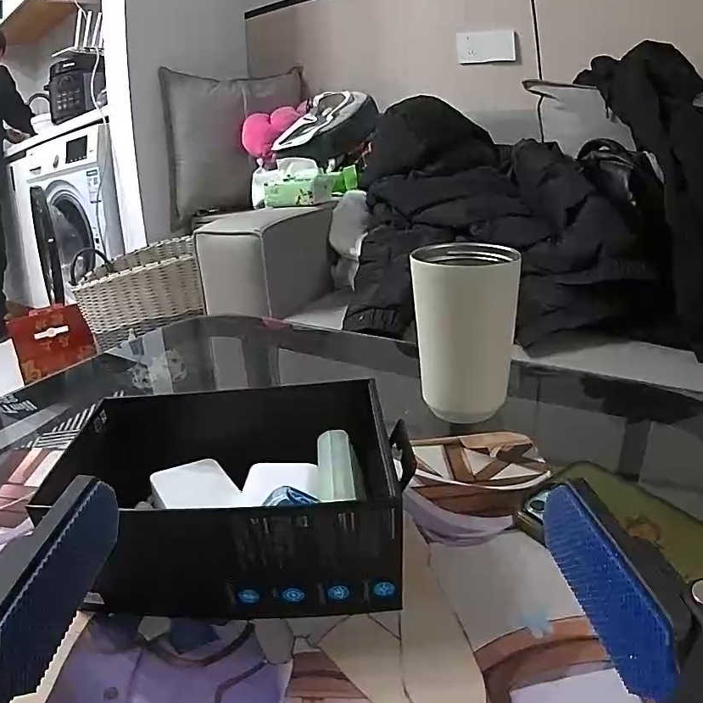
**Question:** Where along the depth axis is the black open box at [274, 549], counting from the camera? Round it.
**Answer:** About 21 centimeters

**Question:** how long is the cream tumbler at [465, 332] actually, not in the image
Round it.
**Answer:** About 14 centimeters

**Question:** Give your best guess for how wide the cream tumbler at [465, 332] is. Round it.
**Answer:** About 7 centimeters

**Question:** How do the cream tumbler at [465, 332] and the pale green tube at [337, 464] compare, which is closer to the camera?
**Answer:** The pale green tube

